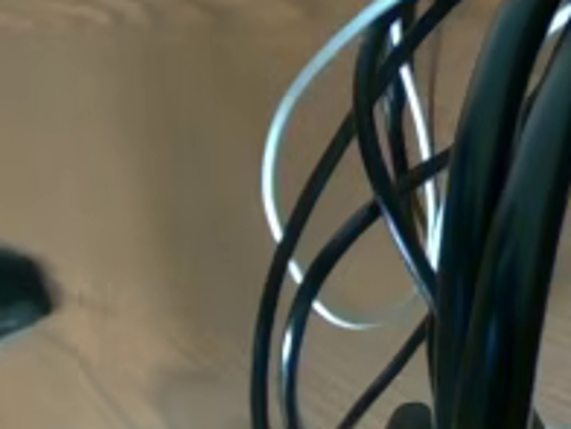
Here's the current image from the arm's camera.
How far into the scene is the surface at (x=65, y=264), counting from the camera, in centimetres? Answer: 71.8 centimetres
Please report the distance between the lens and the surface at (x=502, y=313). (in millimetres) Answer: 72 millimetres
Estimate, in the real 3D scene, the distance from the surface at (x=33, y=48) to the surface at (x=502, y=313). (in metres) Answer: 0.697 metres
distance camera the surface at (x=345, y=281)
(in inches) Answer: 15.1 inches
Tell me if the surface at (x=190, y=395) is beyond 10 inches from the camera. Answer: Yes
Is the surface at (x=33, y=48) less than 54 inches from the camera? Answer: Yes
